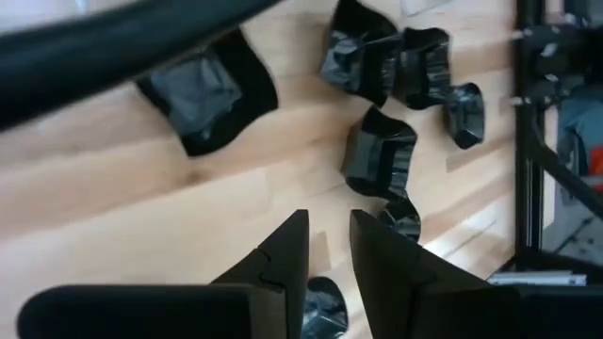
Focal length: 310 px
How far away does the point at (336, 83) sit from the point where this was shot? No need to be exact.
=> That's 0.29 metres.
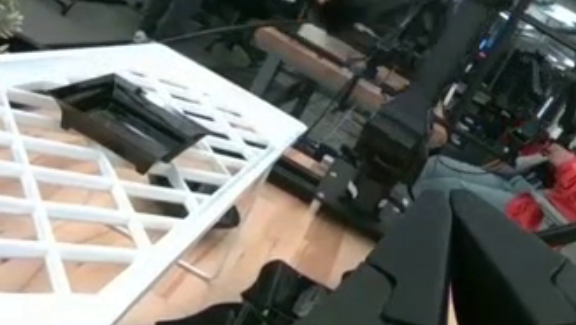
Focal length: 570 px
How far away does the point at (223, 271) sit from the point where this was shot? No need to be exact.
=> That's 0.52 metres.
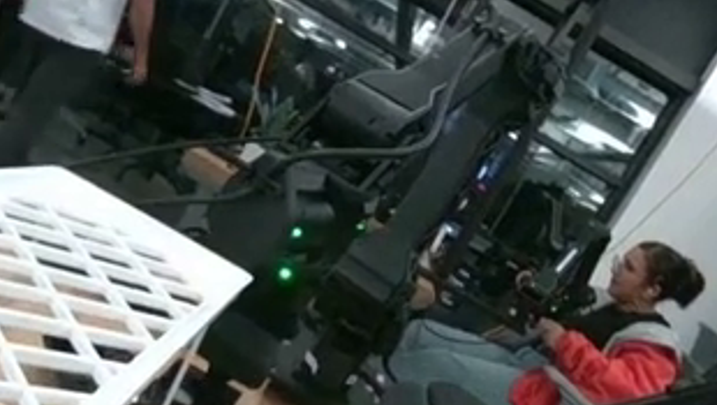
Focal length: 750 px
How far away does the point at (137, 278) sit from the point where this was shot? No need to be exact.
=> That's 0.38 metres.
